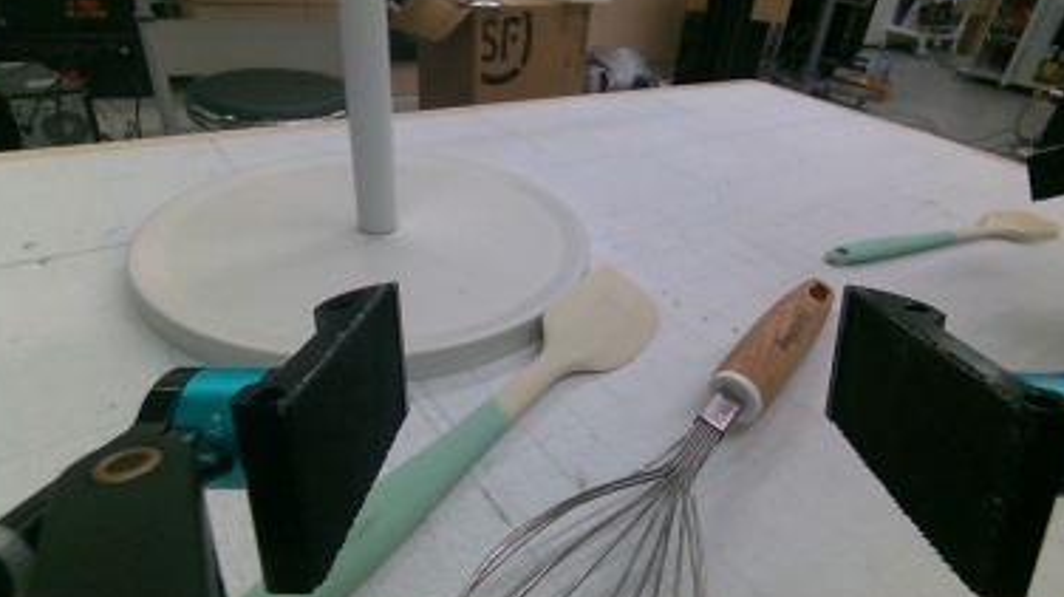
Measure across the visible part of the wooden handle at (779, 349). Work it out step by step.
Physical size: about 2.3 cm
Opposite edges: (752, 328), (799, 364)
Apparent size = sqrt((799 - 752)^2 + (364 - 328)^2) = 59 px
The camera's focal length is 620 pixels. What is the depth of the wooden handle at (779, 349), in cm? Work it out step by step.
Distance = focal length * physical size / apparent size = 620 * 2.3 / 59 = 24.2 cm
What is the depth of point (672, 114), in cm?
56.5
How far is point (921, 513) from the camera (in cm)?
8.3
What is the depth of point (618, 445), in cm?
21.3
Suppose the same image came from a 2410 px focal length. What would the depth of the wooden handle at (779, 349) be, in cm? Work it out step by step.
Distance = focal length * physical size / apparent size = 2410 * 2.3 / 59 = 93.9 cm
